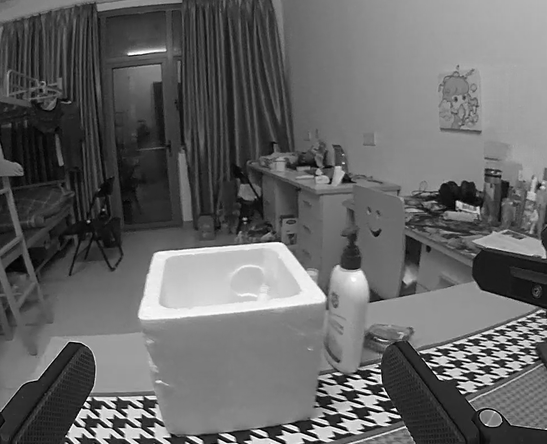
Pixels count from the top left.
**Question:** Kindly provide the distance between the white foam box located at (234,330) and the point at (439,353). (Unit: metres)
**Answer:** 0.4 m

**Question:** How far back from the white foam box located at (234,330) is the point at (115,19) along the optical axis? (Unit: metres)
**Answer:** 2.9 m

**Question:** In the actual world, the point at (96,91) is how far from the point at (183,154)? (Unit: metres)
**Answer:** 1.2 m

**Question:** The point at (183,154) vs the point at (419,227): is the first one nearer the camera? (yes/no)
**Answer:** no

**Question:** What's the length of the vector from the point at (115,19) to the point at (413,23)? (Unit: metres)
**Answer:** 3.3 m

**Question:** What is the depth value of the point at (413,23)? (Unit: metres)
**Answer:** 1.7 m

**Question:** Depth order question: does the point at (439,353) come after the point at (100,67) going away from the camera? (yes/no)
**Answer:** no

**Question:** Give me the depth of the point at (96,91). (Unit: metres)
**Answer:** 3.2 m

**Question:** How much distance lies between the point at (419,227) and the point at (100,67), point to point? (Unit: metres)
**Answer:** 3.6 m

